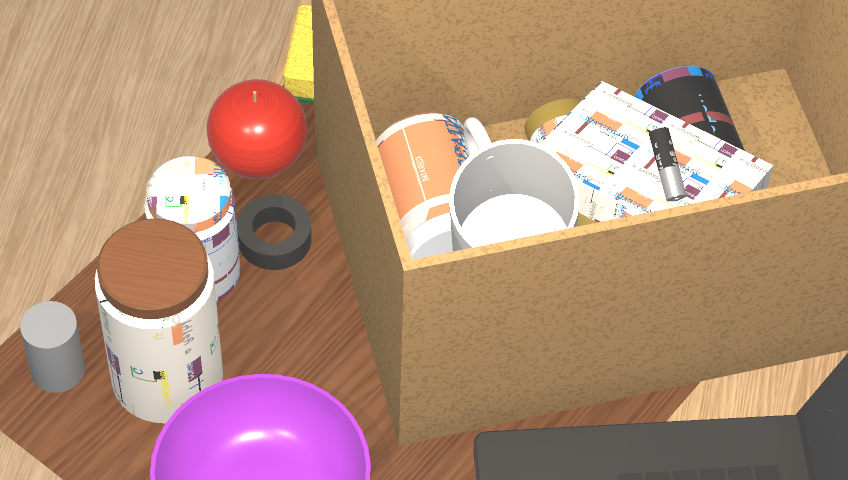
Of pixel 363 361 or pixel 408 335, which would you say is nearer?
pixel 408 335

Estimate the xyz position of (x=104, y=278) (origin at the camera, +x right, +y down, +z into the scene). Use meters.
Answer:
(-0.207, 0.025, 1.496)

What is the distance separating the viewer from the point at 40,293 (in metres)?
2.564

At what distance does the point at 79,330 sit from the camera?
1.648 m

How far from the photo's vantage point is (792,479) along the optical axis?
5.183 ft

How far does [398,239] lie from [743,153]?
0.320m

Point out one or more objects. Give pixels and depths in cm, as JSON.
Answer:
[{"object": "jar", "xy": [158, 316], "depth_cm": 149.3}, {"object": "battery", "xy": [667, 164], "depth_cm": 158.0}]

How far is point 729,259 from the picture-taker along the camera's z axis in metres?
1.507

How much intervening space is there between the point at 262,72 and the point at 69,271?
353mm

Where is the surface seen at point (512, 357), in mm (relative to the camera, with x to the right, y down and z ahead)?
(59, 79, 1541)

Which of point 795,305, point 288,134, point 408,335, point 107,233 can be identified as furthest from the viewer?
point 107,233

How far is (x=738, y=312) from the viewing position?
1568 mm

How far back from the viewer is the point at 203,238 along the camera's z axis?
1588 mm

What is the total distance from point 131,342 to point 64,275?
1.082 metres

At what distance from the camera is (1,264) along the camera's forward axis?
2584 millimetres

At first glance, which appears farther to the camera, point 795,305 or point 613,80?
point 613,80

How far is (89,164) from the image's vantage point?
104.93 inches

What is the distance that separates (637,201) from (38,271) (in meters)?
1.154
